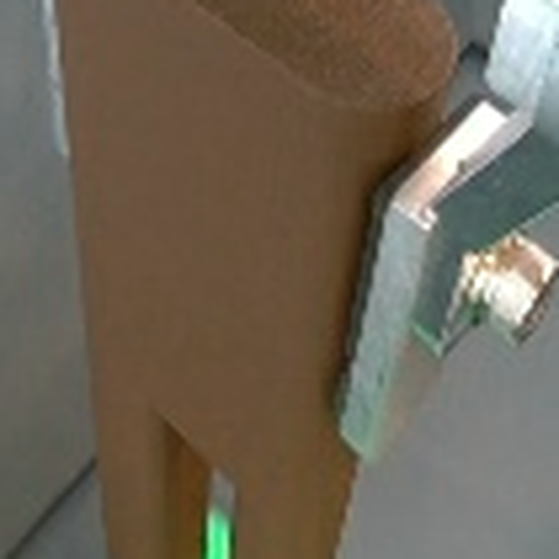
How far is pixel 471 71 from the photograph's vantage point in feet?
2.074

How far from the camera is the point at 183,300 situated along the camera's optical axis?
5.93 inches

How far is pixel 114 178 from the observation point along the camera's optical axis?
0.488 ft

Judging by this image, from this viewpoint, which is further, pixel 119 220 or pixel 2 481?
pixel 2 481

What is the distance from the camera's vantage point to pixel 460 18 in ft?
2.083

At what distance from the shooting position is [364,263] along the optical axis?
0.122 metres

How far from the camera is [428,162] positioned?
109 millimetres

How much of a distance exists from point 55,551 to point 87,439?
0.047 metres

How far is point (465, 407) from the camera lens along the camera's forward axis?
0.468m

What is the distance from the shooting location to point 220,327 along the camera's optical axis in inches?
5.78

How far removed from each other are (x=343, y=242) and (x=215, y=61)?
26 millimetres

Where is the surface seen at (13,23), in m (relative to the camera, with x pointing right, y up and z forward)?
(-0.133, 0.096, 0.416)

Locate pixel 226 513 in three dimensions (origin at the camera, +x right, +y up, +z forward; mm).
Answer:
(-27, -89, 419)

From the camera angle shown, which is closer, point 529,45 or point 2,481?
point 529,45

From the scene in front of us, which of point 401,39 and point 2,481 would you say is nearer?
point 401,39

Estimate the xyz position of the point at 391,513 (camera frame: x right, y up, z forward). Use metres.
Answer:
(0.056, -0.090, 0.427)

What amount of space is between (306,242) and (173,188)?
0.028 m

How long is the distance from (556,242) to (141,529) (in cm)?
39.5

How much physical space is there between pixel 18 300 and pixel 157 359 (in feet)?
0.854

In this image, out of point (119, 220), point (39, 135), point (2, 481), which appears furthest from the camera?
point (39, 135)

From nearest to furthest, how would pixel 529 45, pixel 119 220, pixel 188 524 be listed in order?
pixel 529 45 → pixel 119 220 → pixel 188 524

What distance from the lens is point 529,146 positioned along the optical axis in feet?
0.331

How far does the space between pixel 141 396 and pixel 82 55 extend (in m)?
0.061
